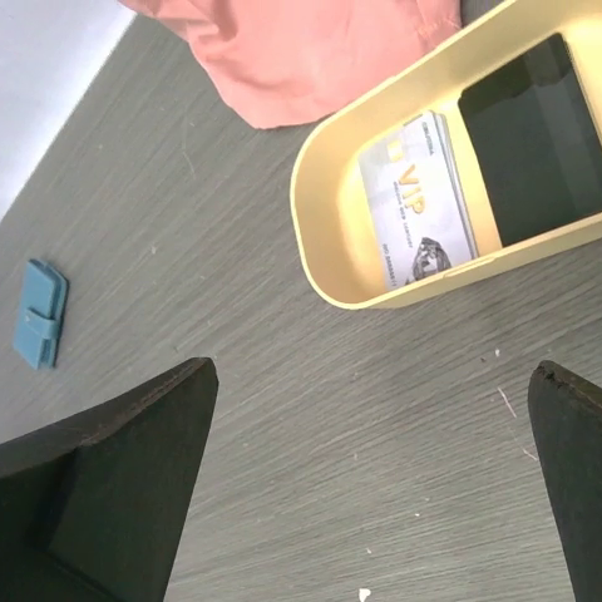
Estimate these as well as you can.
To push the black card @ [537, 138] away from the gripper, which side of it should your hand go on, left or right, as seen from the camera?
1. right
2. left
2.
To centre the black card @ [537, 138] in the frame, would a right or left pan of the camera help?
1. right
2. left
1.
